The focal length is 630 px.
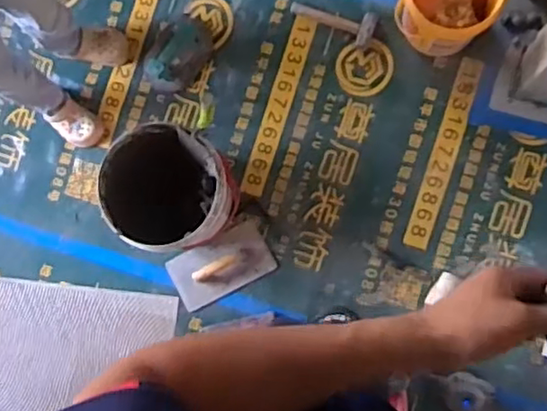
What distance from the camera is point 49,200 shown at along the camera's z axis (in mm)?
1857

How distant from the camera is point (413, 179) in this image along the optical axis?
181.2 cm

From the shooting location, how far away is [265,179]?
1.84m

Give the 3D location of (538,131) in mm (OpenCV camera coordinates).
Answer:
(723, -202, 1792)

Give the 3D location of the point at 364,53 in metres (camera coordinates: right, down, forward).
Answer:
(0.259, -0.432, 1.847)

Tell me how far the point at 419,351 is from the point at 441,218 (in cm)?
138.2

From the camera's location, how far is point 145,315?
4.898 ft

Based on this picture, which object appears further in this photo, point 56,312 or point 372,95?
point 372,95

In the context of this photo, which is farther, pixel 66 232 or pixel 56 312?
pixel 66 232

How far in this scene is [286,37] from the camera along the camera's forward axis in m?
1.87

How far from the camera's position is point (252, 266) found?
181.5 cm

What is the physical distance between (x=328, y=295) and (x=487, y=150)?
0.59 metres

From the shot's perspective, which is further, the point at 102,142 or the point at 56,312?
the point at 102,142

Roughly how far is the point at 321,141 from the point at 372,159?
0.15 metres

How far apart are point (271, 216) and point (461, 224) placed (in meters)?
0.53

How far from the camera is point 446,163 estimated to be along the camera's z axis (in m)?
1.82

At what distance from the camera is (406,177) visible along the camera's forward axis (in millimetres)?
1813

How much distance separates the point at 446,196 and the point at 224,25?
0.81 m

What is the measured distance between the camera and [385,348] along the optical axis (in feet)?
1.58

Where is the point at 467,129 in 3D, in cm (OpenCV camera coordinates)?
(53.9, -21.1, 181.4)

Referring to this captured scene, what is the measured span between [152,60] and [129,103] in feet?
0.48
